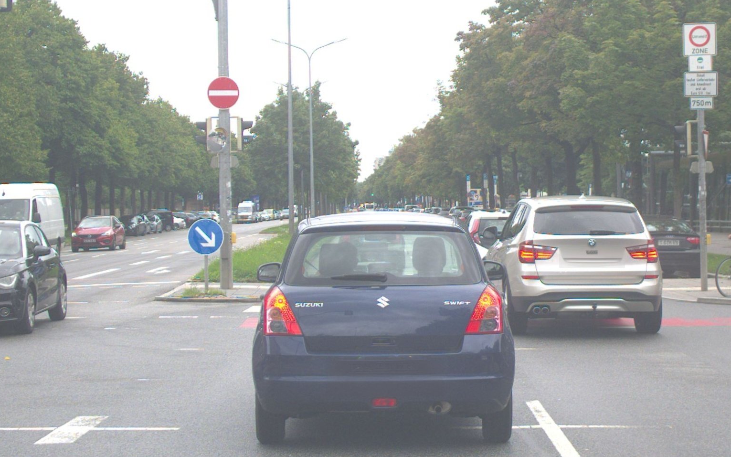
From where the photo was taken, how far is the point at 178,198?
26.9 m

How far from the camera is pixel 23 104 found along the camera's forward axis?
7155cm

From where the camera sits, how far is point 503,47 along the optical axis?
64.1 m

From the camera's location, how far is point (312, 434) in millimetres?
9845

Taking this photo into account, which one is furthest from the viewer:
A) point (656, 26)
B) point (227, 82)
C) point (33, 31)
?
point (33, 31)

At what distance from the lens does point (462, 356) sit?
9717 millimetres

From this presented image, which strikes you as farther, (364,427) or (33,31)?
(33,31)

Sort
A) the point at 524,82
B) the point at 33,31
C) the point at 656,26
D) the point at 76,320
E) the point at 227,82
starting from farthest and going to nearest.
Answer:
the point at 33,31 > the point at 524,82 > the point at 656,26 > the point at 227,82 > the point at 76,320

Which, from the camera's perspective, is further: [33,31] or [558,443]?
[33,31]

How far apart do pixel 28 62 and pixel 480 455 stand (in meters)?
65.6

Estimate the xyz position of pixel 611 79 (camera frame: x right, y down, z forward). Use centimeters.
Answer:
(631, -380, 4189)

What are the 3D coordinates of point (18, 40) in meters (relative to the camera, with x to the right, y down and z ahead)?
(-15.57, -8.35, 73.44)

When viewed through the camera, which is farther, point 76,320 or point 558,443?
point 76,320

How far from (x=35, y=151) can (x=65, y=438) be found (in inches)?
2505

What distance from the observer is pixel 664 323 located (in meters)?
18.7

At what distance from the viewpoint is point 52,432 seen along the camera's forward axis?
11.4 metres

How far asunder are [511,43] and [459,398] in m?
57.3

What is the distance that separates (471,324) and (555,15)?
160 feet

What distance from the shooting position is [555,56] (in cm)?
5252

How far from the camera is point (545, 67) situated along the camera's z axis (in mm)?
53004

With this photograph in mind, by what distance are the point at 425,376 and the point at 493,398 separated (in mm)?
428

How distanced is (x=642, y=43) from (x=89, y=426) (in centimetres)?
3277

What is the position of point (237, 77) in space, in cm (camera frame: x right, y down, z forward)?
(-232, -272, 2960)
